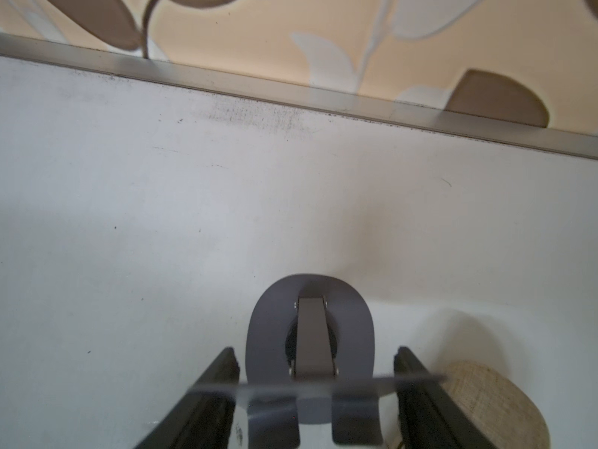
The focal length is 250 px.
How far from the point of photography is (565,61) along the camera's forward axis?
170mm

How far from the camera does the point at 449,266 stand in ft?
0.582

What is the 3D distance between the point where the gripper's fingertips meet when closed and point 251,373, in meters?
0.075

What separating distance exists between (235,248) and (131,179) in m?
0.095

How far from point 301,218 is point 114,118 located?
171 mm

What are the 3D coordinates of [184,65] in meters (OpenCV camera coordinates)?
(-0.099, -0.130, 0.224)

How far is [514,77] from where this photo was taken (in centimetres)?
18.7

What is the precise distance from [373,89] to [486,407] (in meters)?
0.222

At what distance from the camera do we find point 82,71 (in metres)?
0.224

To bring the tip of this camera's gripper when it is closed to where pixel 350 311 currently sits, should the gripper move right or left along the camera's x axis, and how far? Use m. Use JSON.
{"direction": "right", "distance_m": 0.027}

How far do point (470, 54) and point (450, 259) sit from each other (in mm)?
144

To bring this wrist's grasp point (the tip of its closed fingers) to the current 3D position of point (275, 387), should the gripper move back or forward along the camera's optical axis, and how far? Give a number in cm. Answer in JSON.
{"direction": "back", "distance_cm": 3.1}

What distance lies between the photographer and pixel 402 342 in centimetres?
16.4

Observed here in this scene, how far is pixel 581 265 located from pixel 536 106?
126mm

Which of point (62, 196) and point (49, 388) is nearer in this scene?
point (49, 388)

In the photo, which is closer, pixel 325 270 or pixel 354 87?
pixel 325 270

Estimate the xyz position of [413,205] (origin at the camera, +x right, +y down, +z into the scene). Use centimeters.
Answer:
(9.0, -1.3, 19.0)

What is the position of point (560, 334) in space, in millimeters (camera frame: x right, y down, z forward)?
(181, 71, 165)

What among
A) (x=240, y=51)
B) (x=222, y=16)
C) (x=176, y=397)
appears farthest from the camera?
(x=240, y=51)

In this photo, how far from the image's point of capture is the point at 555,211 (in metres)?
0.189

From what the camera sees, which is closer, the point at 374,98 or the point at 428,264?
the point at 428,264

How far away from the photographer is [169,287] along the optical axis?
0.176 m

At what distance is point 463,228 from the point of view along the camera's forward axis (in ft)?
0.608

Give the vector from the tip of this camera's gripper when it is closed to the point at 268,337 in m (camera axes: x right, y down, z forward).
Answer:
(-0.024, 0.015, 0.061)

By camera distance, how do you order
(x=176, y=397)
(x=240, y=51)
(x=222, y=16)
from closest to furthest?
(x=176, y=397)
(x=222, y=16)
(x=240, y=51)

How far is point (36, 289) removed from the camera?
17.7 centimetres

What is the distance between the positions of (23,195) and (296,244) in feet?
0.662
